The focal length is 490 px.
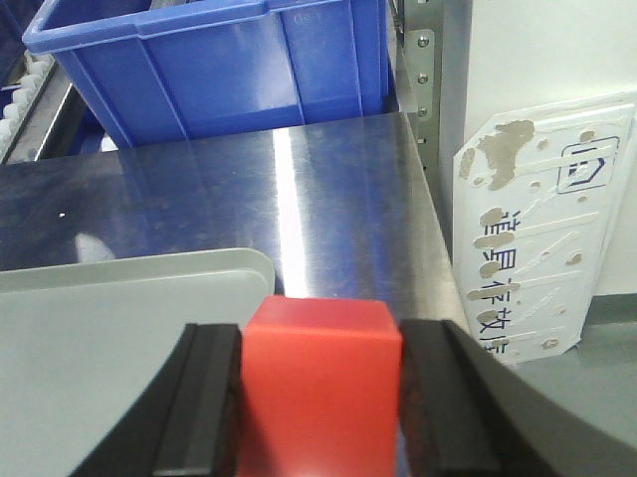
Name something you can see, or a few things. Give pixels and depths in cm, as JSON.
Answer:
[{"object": "red block", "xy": [320, 378], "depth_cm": 10.1}]

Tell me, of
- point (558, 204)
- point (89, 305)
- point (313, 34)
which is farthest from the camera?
point (558, 204)

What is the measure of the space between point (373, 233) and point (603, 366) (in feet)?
3.355

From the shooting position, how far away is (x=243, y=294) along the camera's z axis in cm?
37.0

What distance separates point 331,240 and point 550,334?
0.932 m

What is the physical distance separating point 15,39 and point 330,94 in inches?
21.69

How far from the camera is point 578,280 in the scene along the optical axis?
1031 mm

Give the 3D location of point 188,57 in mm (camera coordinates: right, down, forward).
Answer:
(-126, -159, 480)

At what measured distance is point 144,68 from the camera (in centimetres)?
48.6

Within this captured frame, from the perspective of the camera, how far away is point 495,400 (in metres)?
0.079

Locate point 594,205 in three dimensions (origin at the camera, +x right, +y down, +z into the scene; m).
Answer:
(0.502, -0.028, 0.908)

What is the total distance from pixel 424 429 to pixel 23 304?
1.296 ft

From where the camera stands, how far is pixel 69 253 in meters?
0.442

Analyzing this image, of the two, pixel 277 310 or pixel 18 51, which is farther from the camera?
pixel 18 51

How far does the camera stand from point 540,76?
28.88 inches

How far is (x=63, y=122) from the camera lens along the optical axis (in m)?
0.672

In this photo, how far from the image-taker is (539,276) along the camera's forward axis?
3.316ft

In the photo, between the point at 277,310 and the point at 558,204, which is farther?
the point at 558,204
